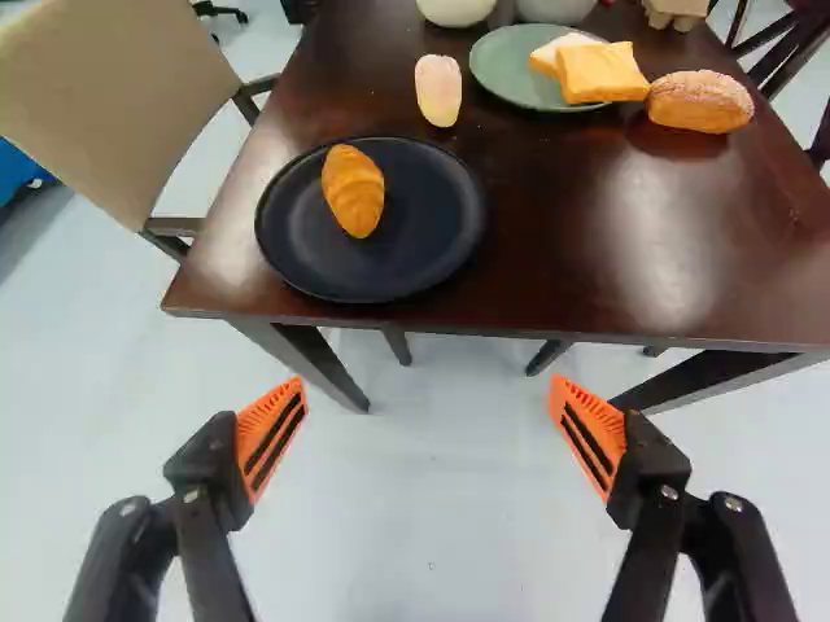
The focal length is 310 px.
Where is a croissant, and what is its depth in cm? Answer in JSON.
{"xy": [353, 192], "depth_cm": 31.8}
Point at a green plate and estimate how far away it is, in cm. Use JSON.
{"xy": [506, 78], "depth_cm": 47.1}
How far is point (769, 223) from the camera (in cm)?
34.8
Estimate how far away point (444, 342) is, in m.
1.008
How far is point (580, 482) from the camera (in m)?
0.834
